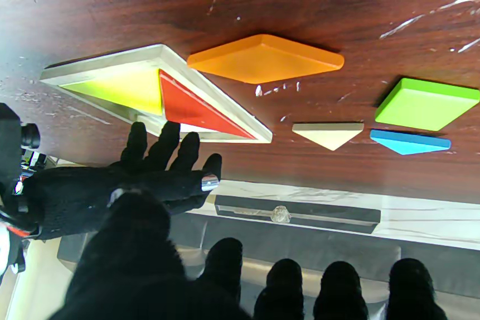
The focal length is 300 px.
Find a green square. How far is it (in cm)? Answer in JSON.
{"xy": [426, 102], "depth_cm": 19.3}
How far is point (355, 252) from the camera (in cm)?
58.9
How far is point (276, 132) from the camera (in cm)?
32.2
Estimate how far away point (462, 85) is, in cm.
18.2
